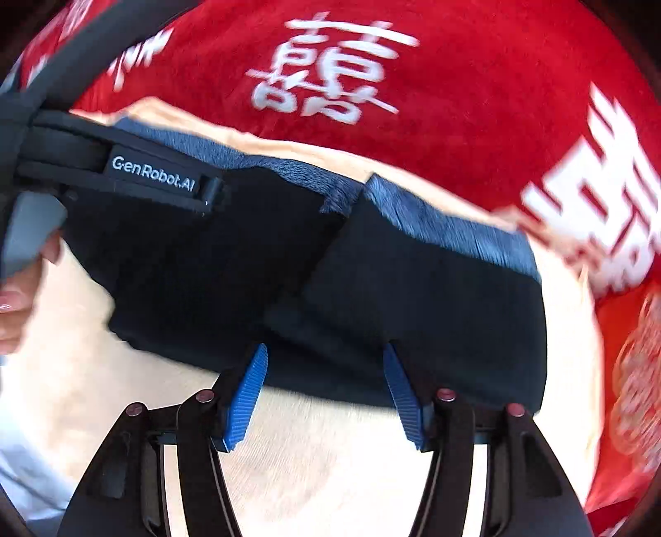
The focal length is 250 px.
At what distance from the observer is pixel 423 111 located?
0.19 metres

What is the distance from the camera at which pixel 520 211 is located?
23.3 centimetres

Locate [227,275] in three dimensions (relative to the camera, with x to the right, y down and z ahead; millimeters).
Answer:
(-71, -4, 175)

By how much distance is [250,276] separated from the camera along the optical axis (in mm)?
176

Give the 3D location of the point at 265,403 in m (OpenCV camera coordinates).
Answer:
(-0.037, 0.078, 0.145)

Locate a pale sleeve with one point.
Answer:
[24,488]

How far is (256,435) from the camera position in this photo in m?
0.14

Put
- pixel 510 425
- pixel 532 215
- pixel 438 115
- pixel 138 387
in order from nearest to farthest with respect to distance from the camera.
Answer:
pixel 510 425 < pixel 138 387 < pixel 438 115 < pixel 532 215

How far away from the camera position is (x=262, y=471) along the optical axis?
128 mm

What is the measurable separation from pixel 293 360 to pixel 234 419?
8.0 cm

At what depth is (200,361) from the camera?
6.02 inches

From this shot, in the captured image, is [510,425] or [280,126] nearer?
[510,425]

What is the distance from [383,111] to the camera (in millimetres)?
208

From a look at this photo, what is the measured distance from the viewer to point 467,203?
0.26 m

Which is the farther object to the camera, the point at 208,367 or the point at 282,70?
the point at 282,70

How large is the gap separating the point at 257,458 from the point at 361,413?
0.07 metres

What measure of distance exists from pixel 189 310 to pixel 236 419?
0.12 meters

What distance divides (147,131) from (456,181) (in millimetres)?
387
